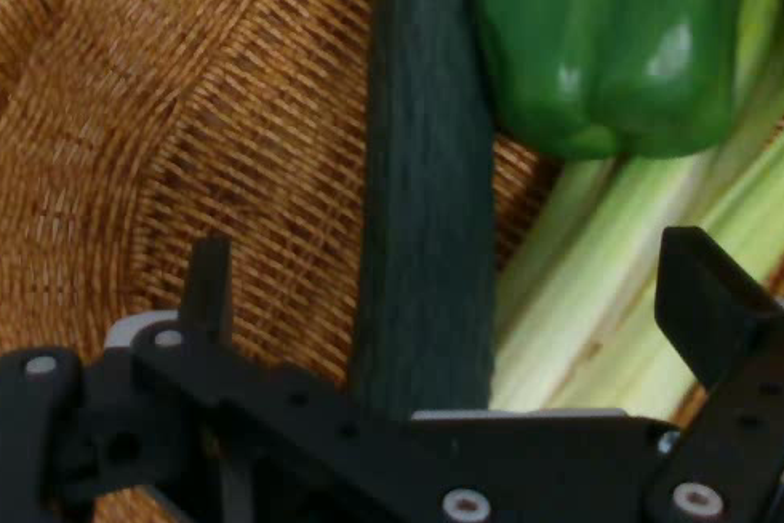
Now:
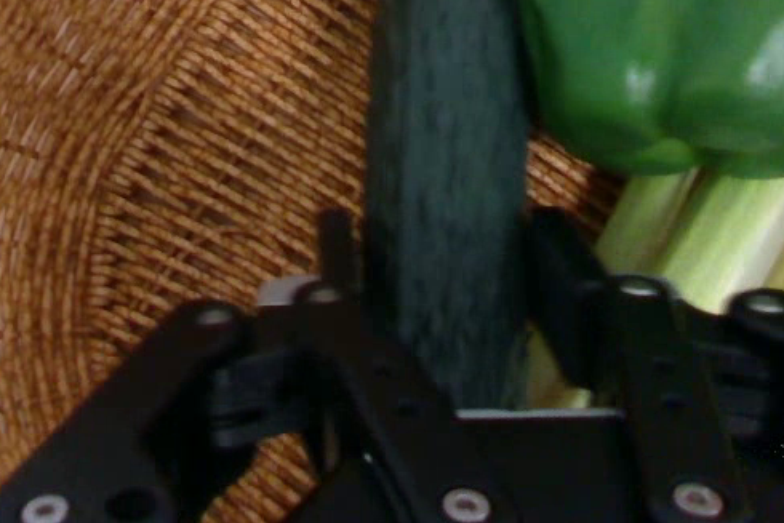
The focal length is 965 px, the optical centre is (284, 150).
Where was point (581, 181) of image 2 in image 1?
[527, 171]
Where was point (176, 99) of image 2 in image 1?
[202, 104]
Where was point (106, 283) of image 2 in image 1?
[144, 251]
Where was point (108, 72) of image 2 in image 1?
[148, 82]
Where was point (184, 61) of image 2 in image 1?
[209, 74]
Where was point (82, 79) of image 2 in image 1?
[128, 86]
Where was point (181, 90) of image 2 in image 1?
[206, 97]
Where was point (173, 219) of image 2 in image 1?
[199, 200]
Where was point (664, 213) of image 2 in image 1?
[587, 188]
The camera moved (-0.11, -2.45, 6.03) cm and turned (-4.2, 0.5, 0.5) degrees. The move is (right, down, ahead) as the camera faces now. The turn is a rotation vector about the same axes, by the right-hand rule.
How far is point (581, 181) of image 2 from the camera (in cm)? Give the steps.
Match in image 1: (527, 171)
Lens distortion: small
With the camera's turn undone = (527, 171) rotated by (4.2, -0.5, -0.5) degrees = (518, 98)
Shift in y = 98 - 181 = -83 px
Pixels from centre = 98 - 150 = -52 px
Depth = (focal length · move down - pixels from centre · move ahead) / shift = (965 · (-2.45) - (-52) · 6.03) / (-83) = (-2364.25 - (-313.56)) / (-83) = -2050.69 / (-83) = 24.7 cm
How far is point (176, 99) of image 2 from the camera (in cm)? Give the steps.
Match in image 1: (202, 104)
Lens distortion: small
With the camera's turn undone = (202, 104) rotated by (4.2, -0.5, -0.5) degrees = (192, 33)
Shift in y = 33 - 99 = -66 px
Pixels from centre = 33 - 150 = -117 px
Depth = (focal length · move down - pixels from centre · move ahead) / shift = (965 · (-2.45) - (-117) · 6.03) / (-66) = (-2364.25 - (-705.51)) / (-66) = -1658.74 / (-66) = 25.1 cm
